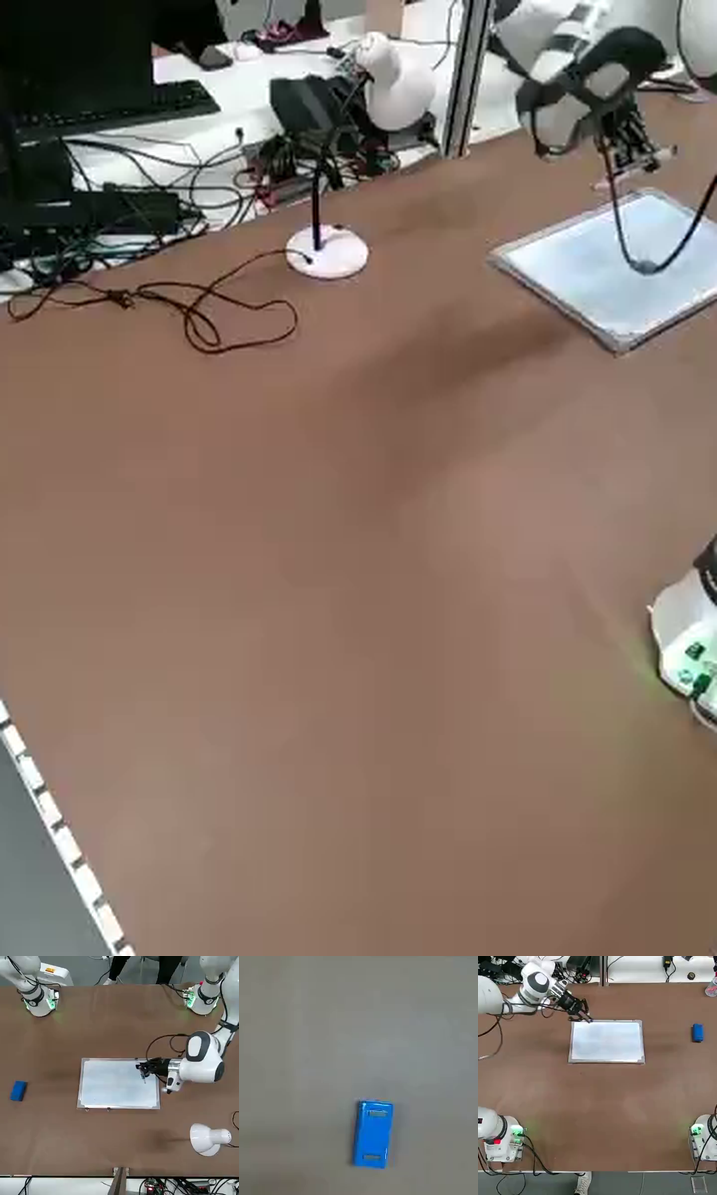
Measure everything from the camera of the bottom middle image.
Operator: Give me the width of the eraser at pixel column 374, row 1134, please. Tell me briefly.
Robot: It's about 0.06 meters across.
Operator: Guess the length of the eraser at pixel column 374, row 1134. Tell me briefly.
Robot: Roughly 0.11 meters at its longest.
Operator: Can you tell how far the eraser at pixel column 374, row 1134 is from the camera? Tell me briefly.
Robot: The camera is 0.57 meters from the eraser at pixel column 374, row 1134.
